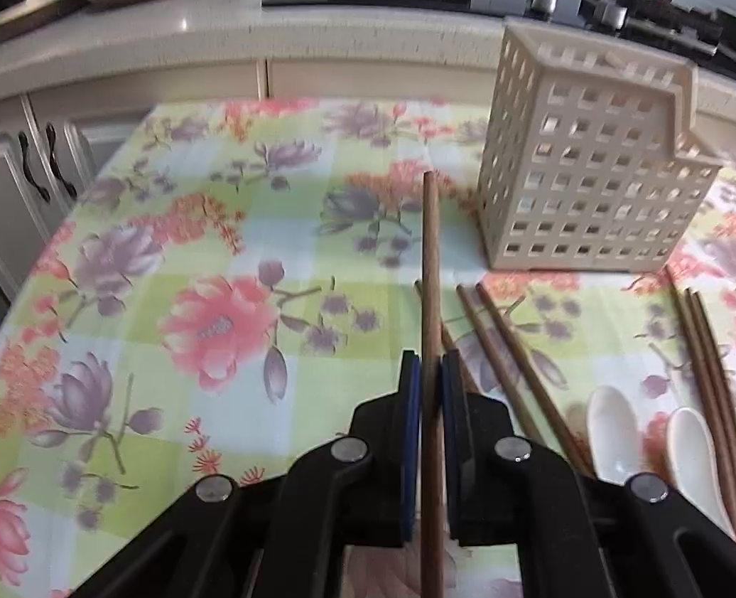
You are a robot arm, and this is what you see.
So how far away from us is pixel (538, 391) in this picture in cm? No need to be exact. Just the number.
22
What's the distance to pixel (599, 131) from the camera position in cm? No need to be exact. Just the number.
19
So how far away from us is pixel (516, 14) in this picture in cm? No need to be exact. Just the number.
43
